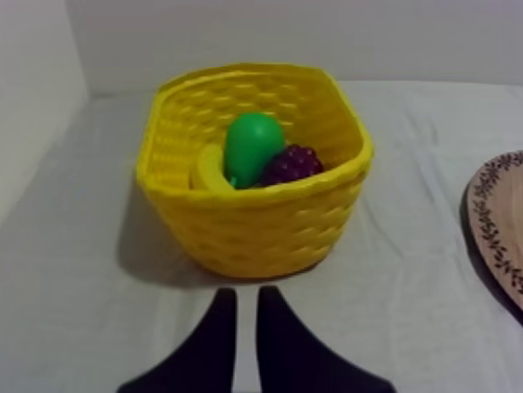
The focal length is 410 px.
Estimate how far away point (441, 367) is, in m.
0.251
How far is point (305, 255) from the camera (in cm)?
31.5
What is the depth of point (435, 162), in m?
0.425
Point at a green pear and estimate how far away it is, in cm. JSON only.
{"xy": [252, 146], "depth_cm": 40.5}
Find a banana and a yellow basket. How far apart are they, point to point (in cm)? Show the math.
Banana: at (208, 170), depth ≈ 39.9 cm
Yellow basket: at (252, 225), depth ≈ 27.5 cm
Gap across the image ≈ 6.0 cm
Depth gap = 39.9 - 27.5 = 12.4 cm
Distance = √(gap across the image² + depth gap²) = √(6.0² + 12.4²) = 13.8 cm
